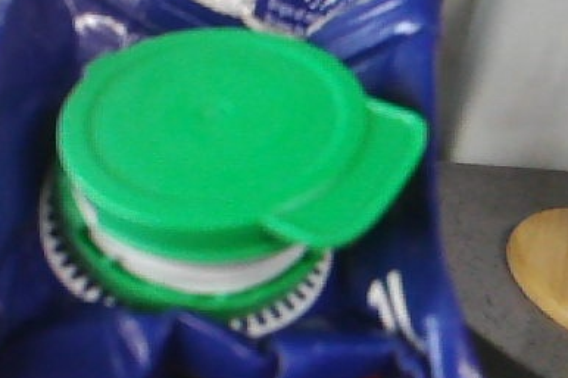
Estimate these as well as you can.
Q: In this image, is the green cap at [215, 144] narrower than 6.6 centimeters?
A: yes
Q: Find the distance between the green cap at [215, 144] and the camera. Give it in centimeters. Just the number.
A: 6.6
